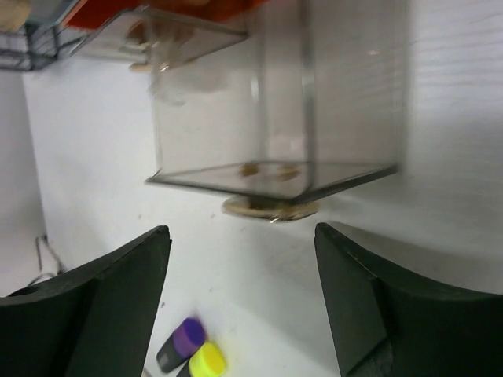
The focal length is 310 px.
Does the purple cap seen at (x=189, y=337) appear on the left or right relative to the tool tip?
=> left
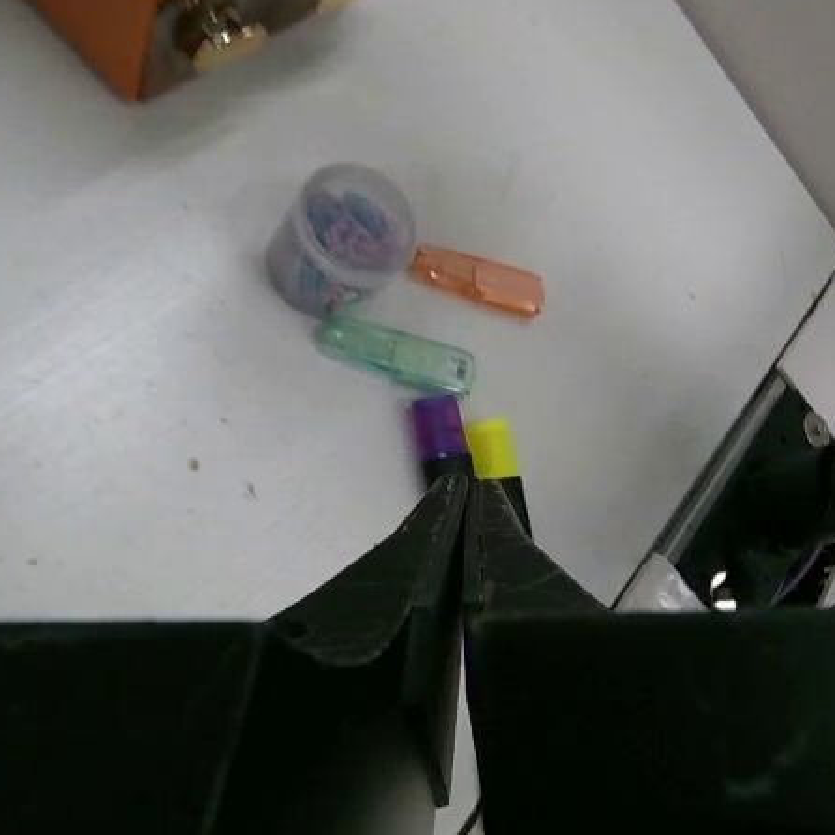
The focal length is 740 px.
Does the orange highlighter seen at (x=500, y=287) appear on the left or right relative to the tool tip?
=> right
